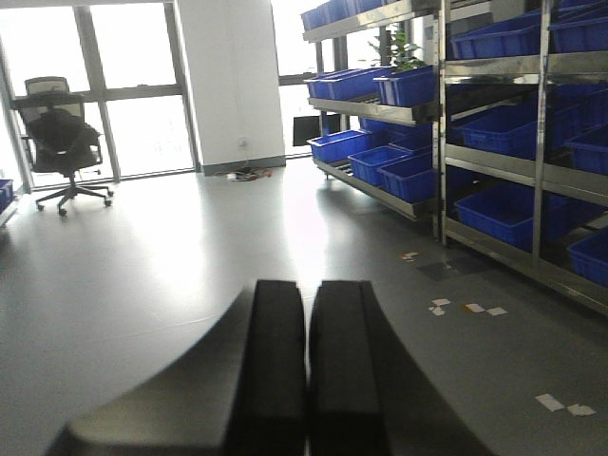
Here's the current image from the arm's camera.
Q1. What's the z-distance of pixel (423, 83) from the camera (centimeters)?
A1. 257

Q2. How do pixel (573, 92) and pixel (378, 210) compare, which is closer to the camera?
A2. pixel (573, 92)

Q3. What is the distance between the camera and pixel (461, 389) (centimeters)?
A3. 148

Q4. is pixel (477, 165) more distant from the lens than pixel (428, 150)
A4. no

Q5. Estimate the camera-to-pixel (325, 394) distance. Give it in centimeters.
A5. 7

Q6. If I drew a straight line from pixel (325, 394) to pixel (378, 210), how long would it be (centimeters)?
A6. 326

